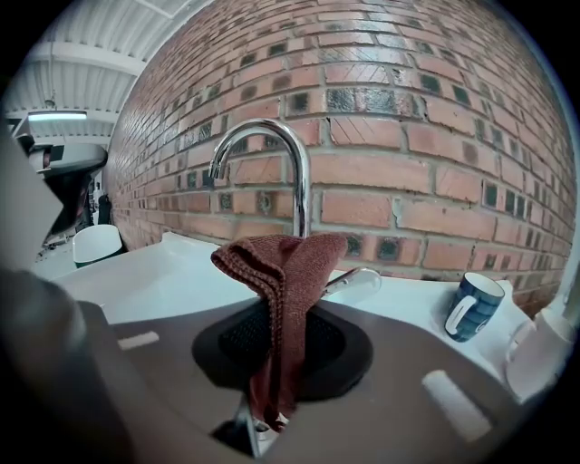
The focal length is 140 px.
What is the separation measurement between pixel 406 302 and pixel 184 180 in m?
0.57

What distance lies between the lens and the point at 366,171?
0.18 meters

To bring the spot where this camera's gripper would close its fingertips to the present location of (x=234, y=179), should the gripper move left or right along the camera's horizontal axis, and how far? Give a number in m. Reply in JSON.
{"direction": "left", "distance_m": 0.110}

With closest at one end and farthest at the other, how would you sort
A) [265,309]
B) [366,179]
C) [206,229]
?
[265,309] < [366,179] < [206,229]

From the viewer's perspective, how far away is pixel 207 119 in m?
0.26

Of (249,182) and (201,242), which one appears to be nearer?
(249,182)

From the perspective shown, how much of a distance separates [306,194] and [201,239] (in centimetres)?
33.6

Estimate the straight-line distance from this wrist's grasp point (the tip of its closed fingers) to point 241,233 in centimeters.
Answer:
21.2

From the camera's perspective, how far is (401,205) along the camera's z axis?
177 mm

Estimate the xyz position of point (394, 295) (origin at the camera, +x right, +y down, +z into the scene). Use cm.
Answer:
(16.7, 10.5, 17.4)

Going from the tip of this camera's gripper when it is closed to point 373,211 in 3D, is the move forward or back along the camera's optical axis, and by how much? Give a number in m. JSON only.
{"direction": "forward", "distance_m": 0.088}

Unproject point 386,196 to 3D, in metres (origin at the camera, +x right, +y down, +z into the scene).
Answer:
(0.149, -0.052, 0.183)

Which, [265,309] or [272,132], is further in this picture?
[272,132]

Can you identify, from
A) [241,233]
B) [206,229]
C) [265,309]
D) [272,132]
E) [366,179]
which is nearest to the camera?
[265,309]

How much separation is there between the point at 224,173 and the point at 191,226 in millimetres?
268

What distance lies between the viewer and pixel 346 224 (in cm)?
21.3

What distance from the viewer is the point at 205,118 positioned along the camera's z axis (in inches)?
10.25

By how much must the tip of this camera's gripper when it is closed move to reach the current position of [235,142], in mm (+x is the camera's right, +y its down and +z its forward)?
(-64, -168, 48)

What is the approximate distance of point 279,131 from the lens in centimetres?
13.6

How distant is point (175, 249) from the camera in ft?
1.13

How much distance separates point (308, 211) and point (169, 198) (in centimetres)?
49.4

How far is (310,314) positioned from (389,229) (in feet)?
0.63

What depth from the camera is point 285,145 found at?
0.14 meters

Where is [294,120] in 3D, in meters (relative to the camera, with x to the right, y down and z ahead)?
(0.009, -0.190, 0.201)

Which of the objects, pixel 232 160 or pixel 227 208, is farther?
pixel 227 208

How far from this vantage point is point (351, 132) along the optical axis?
17.8 centimetres
